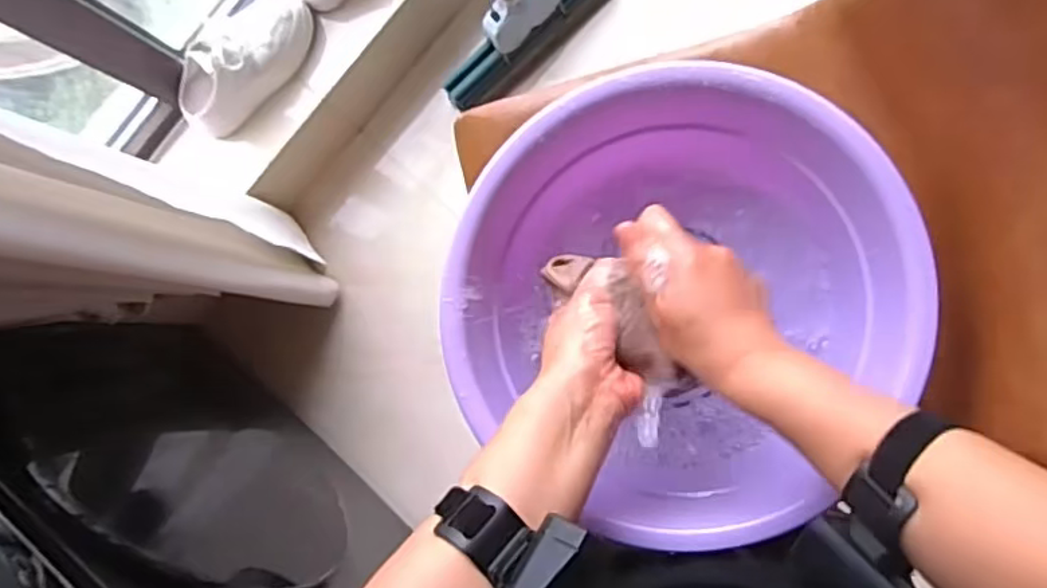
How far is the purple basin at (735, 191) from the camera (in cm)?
56.3
